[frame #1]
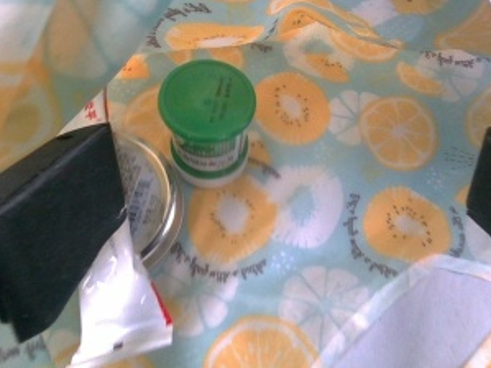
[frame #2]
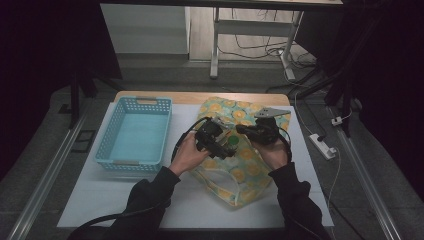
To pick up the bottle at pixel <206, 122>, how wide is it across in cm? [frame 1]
3.5 cm
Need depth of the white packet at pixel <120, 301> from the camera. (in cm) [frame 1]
10.0 cm
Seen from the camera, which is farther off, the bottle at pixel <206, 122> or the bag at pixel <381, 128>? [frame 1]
the bag
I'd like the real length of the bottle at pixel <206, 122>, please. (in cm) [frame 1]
6.2 cm
